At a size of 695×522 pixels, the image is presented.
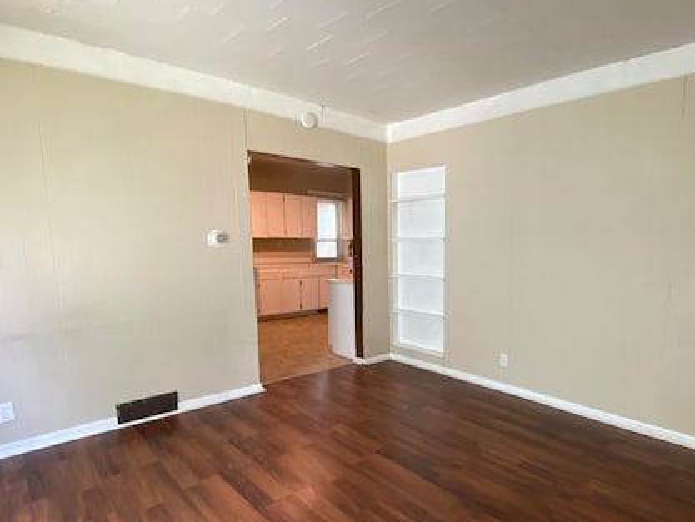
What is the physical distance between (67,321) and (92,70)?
1732mm

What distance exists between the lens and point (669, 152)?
262cm

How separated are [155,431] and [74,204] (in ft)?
5.59

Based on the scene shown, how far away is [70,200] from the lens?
3.27m

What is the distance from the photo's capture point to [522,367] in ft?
11.6

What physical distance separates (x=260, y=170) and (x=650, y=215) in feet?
20.1

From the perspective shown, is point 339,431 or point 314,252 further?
point 314,252

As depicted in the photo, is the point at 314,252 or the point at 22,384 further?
the point at 314,252

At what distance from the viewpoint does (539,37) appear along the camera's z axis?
2615mm

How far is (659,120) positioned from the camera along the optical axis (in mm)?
2677

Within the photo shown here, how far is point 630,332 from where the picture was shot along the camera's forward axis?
2791 mm

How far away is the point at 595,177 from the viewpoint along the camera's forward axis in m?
3.03

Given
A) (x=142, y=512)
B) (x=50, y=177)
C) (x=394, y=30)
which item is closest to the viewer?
(x=142, y=512)

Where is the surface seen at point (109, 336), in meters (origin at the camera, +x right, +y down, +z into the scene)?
(-1.69, 0.58, 3.38)

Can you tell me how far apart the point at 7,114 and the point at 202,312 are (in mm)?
1746

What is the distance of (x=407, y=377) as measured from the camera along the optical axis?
4.26 metres

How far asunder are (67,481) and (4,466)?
56 centimetres

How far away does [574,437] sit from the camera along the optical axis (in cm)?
270

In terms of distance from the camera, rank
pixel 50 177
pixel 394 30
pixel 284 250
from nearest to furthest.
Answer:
pixel 394 30 < pixel 50 177 < pixel 284 250

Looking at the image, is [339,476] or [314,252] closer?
[339,476]

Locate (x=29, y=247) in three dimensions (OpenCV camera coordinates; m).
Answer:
(-2.01, -0.06, 3.14)

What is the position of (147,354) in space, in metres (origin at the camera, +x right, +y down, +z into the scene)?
(-1.51, 0.75, 3.53)

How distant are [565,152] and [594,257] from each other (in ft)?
2.87
